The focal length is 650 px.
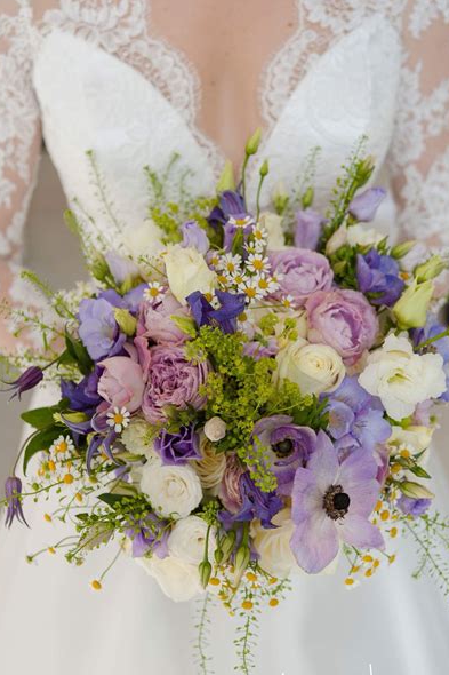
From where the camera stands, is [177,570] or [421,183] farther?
[421,183]

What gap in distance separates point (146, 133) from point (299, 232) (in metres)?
0.42

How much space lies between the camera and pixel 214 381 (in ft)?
2.20

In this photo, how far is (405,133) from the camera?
1.24 metres

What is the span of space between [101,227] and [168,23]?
1.26 feet

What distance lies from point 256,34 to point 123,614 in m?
1.03

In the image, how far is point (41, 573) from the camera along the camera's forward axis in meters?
1.17

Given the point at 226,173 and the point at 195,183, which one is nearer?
the point at 226,173

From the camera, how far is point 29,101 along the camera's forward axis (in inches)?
46.2

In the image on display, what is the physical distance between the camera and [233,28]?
118 cm

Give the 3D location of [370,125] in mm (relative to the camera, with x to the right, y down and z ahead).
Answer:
(263, -381, 1176)

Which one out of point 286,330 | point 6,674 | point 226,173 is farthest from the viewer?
point 6,674

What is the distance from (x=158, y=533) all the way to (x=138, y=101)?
0.78 m

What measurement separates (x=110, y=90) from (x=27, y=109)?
16 cm

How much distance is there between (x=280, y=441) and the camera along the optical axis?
0.69 meters

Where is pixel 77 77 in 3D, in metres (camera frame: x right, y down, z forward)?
(-0.26, -0.45, 1.14)

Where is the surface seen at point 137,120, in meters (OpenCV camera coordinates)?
(-0.16, -0.39, 1.17)

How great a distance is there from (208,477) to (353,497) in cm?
16

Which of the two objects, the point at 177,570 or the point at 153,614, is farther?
the point at 153,614

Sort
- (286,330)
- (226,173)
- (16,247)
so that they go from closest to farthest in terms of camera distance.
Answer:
(286,330), (226,173), (16,247)

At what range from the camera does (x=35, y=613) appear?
1136 millimetres

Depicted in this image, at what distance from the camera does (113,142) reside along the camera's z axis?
3.84 ft

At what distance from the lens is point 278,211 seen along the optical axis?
3.34 ft
